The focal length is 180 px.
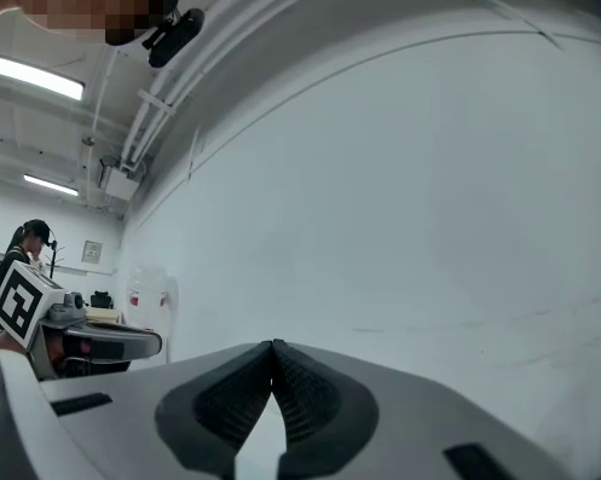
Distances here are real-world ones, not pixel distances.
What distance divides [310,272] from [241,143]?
0.89 meters

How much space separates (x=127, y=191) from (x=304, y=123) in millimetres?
3307

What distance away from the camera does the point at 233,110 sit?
1.23 m

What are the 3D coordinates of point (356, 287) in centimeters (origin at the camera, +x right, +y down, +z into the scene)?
(15.5, 12.8, 48.8)

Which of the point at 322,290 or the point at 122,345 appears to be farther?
the point at 322,290

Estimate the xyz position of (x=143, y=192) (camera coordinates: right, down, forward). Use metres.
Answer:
(-2.758, -0.895, 2.498)

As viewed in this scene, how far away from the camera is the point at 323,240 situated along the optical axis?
1.890 feet

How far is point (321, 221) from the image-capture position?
596 millimetres

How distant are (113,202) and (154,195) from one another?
2359 millimetres

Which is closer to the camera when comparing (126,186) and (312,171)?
(312,171)

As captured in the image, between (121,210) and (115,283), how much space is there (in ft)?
5.78

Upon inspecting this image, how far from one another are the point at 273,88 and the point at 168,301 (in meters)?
1.62

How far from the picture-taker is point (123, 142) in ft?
5.81

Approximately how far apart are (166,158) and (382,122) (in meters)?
2.68

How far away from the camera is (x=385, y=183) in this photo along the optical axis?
51.4 centimetres

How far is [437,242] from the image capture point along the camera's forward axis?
41.0 centimetres

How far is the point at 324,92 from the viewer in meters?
0.74

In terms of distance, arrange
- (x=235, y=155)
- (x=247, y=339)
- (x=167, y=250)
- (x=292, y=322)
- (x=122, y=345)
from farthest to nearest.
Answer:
(x=167, y=250), (x=235, y=155), (x=247, y=339), (x=292, y=322), (x=122, y=345)

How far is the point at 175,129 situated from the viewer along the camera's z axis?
2.01 m

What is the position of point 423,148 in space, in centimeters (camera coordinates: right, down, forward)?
(37.1, -27.2, 47.3)

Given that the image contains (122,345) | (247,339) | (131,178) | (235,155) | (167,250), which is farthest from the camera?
(131,178)

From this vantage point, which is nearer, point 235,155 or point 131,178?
point 235,155

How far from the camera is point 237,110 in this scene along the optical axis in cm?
119.1
